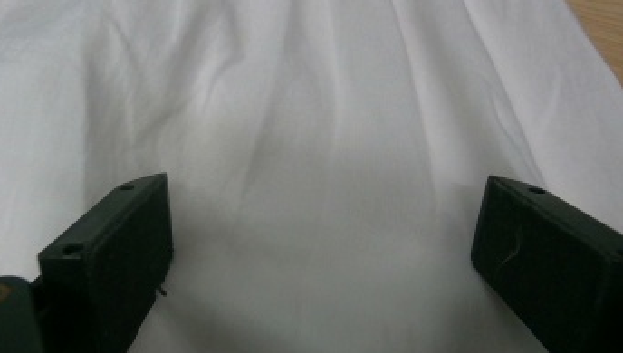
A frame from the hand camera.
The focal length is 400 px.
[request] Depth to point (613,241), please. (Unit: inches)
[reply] 3 in
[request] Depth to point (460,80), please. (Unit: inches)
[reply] 5 in
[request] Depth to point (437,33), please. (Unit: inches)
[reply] 6 in
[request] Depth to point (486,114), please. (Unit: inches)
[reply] 5 in
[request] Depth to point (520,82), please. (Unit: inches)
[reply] 5 in
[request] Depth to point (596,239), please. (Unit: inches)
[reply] 3 in
